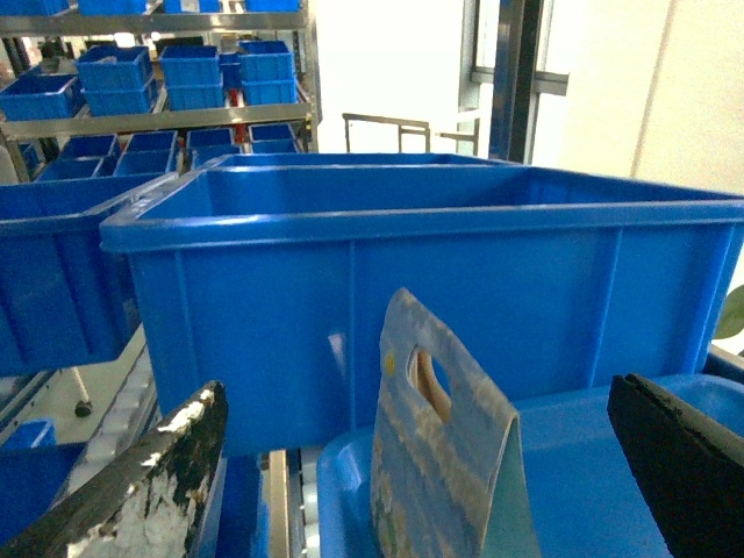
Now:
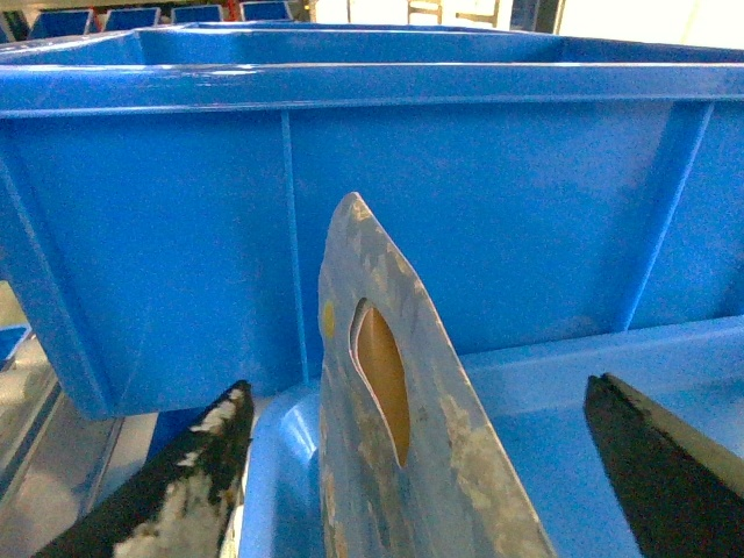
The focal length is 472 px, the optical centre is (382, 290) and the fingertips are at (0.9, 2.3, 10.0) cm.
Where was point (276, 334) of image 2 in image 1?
[332, 396]
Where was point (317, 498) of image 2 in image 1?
[369, 511]
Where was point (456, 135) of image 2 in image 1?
[462, 252]
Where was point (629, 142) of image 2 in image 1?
[574, 253]
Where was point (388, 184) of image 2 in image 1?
[416, 286]
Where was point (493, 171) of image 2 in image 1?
[487, 275]
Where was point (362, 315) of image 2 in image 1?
[414, 356]
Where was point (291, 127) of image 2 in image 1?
[355, 251]
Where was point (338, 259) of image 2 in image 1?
[396, 326]
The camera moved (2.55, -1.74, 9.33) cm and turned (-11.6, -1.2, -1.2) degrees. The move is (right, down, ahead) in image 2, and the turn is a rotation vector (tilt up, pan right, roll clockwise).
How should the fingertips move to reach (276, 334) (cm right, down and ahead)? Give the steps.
Same point in image 1: (332, 396)
Lens distortion: small
With the camera's turn undone = (332, 396) rotated by (11.6, 1.2, 1.2) degrees = (342, 298)
Disparity in x = 342 - 276 = 66 px
Pixels from centre = 342 - 382 = -40 px
Depth = (focal length * move right - pixels from centre * move ahead) / disparity = (472 * 2.55 - (-40) * 9.33) / 66 = (1203.6 - (-373.2)) / 66 = 1576.8 / 66 = 23.9 cm
Right of the camera = (x - centre x) * depth / focal length = (276 - 382) * 23.9 / 472 = -5.4 cm
Down from the camera = (y - centre y) * depth / focal length = (334 - 290) * 23.9 / 472 = 2.2 cm
Offset = (right, down, depth) - fingertips = (-5.4, 2.2, 23.9) - (0.9, 2.3, 10.0) = (-6.3, -0.1, 13.9) cm
Between the fingers? no
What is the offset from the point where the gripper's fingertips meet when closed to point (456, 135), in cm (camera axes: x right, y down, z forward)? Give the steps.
Same point in image 1: (462, 252)
Lens distortion: small, but the parallax is too slight for a reliable depth
Depth by eye ≈ 20.0 cm
Right of the camera = (x - centre x) * depth / focal length = (456 - 382) * 20.0 / 472 = 3.1 cm
Down from the camera = (y - centre y) * depth / focal length = (135 - 290) * 20.0 / 472 = -6.6 cm
Offset = (right, down, depth) - fingertips = (3.1, -6.6, 20.0) - (0.9, 2.3, 10.0) = (2.2, -8.9, 10.0) cm
Between the fingers? no
